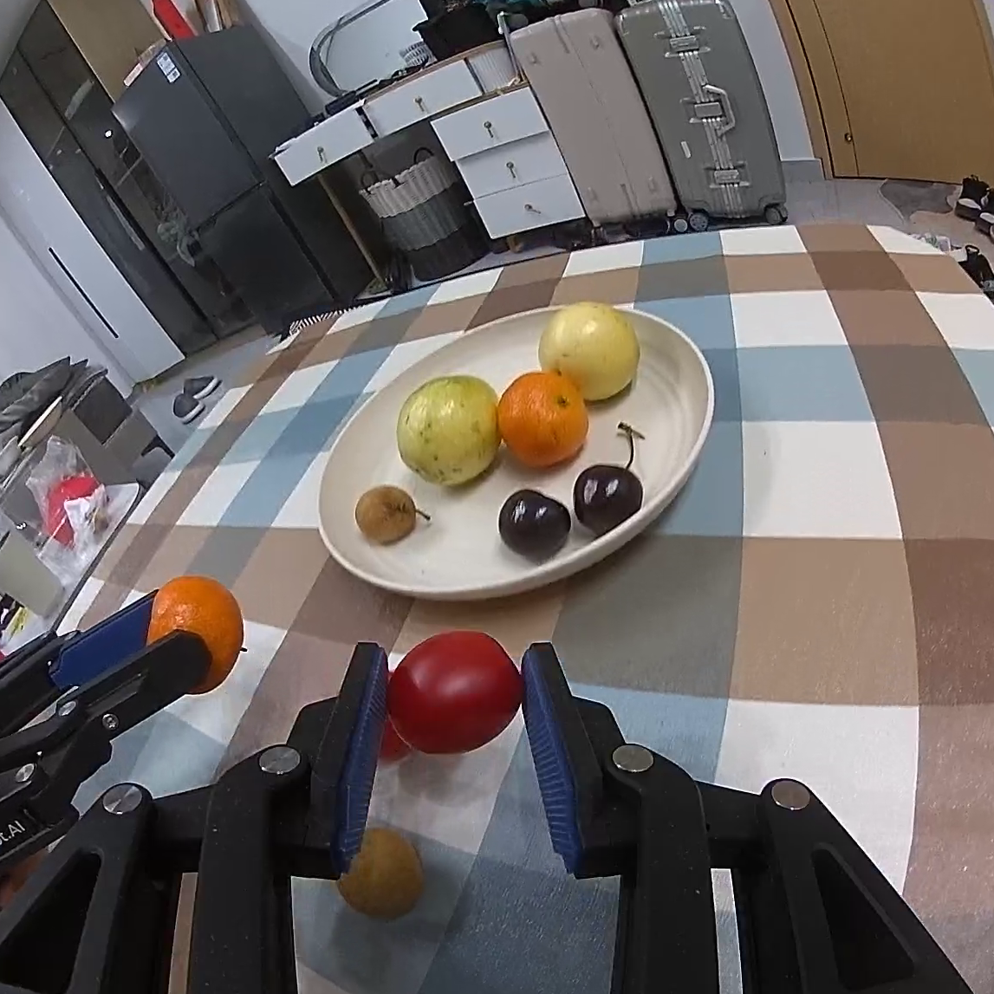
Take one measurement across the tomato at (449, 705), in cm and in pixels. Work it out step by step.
Actual size ≈ 3.0 cm
Opposite edges: (442, 632), (454, 754)
Apparent size = √((454 − 442)² + (754 − 632)²) = 123 px
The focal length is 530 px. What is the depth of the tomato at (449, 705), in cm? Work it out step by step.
Depth = focal length × actual size ÷ apparent size = 530 × 3.0 ÷ 123 = 12.9 cm
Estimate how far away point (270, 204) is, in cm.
189.2
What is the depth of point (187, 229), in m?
2.205
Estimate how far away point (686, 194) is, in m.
1.371
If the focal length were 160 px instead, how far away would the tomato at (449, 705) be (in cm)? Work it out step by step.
Depth = focal length × actual size ÷ apparent size = 160 × 3.0 ÷ 123 = 3.9 cm
